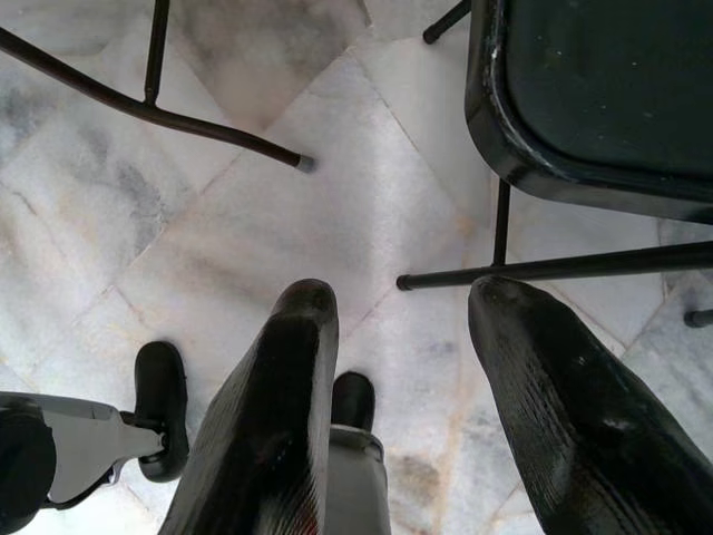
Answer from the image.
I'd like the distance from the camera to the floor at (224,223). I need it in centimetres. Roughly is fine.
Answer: Approximately 69 centimetres.
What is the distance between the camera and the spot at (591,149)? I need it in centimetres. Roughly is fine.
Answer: It's 26 centimetres away.
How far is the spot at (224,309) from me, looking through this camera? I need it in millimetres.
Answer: Estimated at 672 millimetres.
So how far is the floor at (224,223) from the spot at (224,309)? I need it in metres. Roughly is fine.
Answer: Straight line: 0.13 metres.
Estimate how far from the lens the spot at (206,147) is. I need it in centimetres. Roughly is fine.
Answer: It's about 71 centimetres away.
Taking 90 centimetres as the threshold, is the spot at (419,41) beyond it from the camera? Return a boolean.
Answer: False
